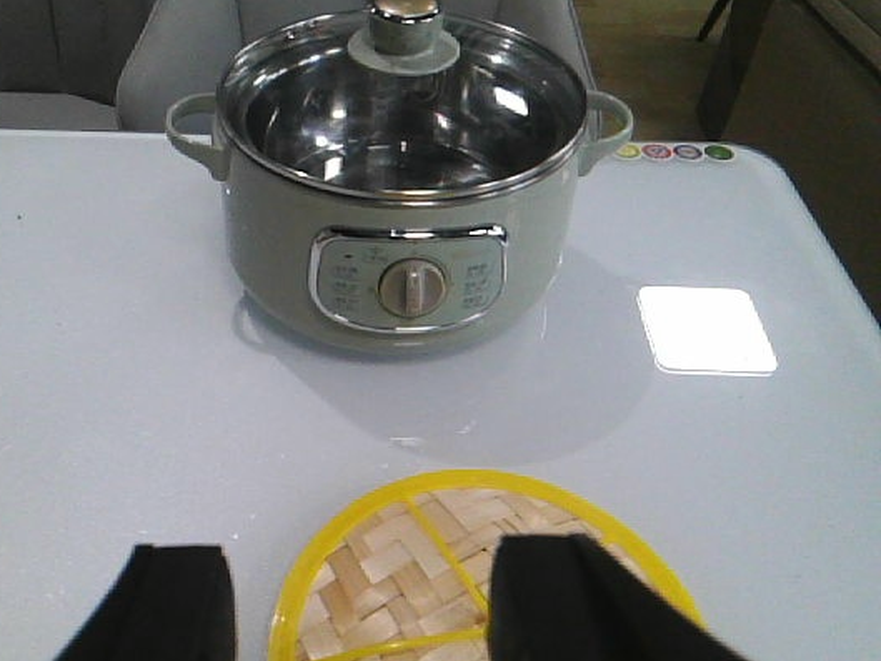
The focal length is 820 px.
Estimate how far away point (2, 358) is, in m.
0.57
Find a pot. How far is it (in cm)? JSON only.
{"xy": [372, 242], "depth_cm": 47.2}
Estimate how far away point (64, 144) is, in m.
0.76
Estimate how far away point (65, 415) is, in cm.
53.1
